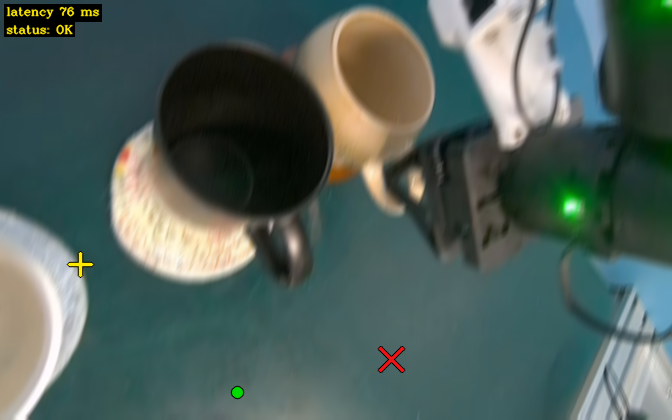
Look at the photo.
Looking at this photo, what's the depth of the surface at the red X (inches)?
About 14.0 inches.
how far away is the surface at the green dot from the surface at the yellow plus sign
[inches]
approx 4.7 inches
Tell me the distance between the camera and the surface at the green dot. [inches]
Estimated at 11.8 inches.
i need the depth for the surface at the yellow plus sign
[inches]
Approximately 10.8 inches.
